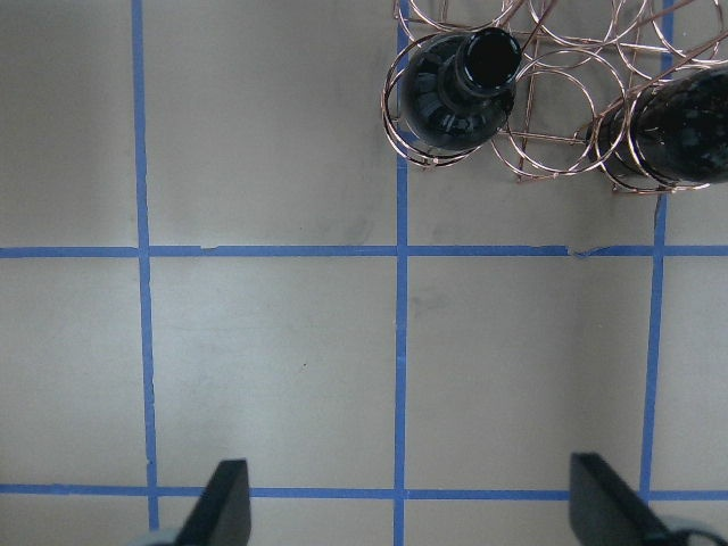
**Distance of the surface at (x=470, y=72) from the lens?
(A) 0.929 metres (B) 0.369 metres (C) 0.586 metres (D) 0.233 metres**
D

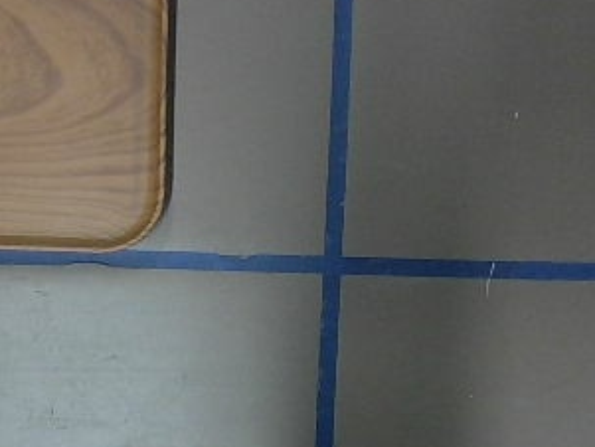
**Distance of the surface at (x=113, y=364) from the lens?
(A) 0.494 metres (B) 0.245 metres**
A

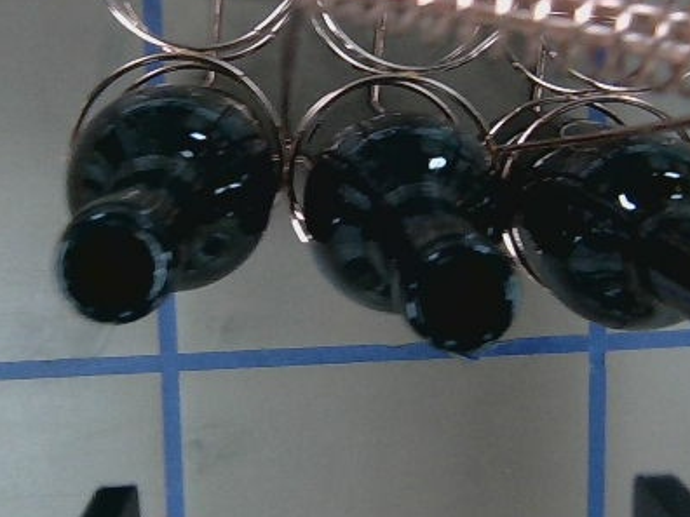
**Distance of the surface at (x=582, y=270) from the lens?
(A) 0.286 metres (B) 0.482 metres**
A

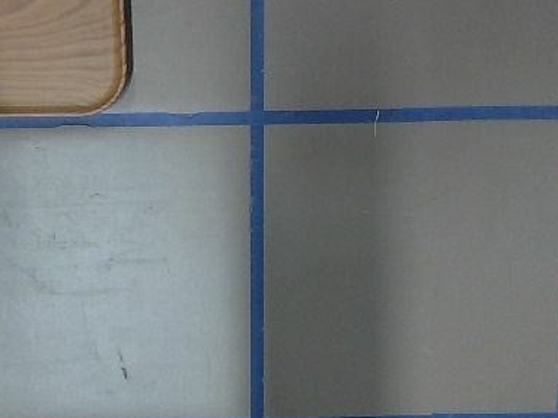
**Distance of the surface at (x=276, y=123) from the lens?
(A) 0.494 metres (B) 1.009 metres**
A

